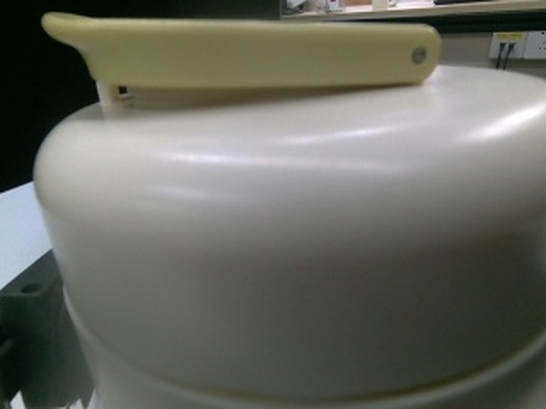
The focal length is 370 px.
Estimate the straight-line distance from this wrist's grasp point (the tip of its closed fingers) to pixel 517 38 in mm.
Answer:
1251

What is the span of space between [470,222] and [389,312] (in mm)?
15

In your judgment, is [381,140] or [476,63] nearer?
[381,140]

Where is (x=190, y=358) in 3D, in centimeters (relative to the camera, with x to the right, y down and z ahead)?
(-1.2, 2.2, 5.1)

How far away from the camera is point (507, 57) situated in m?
1.078

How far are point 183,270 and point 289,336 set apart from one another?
1.6cm

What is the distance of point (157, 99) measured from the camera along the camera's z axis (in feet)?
0.201

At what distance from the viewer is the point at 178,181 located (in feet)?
0.154

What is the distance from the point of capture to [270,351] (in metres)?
0.049

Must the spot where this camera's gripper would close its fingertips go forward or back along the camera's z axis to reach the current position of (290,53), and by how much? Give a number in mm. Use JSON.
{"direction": "back", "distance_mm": 57}

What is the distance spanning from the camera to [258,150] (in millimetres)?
49

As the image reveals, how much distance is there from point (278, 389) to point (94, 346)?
32mm

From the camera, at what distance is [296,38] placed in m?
0.055

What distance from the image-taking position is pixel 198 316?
48 millimetres

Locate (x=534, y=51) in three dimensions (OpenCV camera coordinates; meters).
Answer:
(0.728, -0.425, 1.043)

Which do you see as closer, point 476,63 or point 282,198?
point 282,198

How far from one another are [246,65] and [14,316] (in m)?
0.056

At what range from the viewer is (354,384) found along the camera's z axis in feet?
0.166

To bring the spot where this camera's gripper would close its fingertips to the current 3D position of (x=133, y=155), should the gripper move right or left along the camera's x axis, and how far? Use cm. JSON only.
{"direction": "left", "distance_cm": 2.5}

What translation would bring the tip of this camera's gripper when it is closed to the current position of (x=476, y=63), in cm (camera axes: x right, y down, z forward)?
(60.7, -43.2, 101.2)

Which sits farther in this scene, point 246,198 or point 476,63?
point 476,63

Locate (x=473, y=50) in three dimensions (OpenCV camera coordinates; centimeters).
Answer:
(59.7, -46.0, 111.3)

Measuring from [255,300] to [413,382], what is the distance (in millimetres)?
26

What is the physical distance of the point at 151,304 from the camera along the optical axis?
4.9cm
